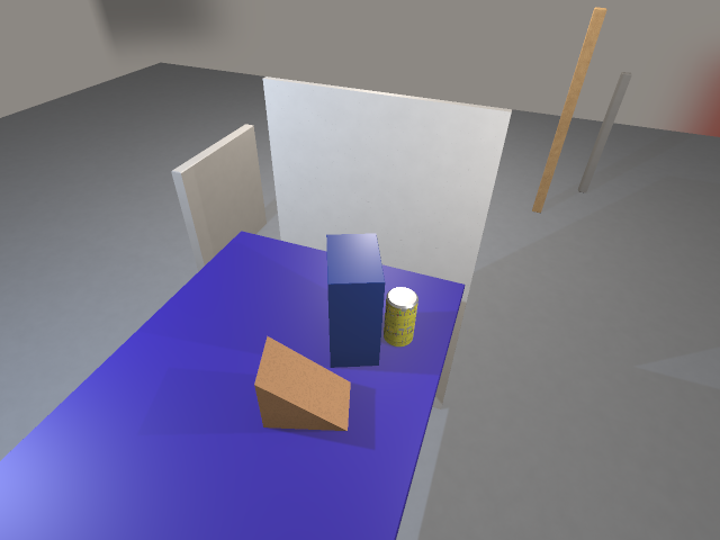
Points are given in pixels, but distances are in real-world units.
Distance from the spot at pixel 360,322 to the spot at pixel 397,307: 0.09 m
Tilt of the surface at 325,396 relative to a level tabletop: 40°
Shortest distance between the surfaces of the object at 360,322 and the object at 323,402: 0.03 m
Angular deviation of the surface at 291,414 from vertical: 0°
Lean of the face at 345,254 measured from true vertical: 90°
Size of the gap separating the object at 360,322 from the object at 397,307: 0.02 m
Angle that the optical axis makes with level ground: 39°
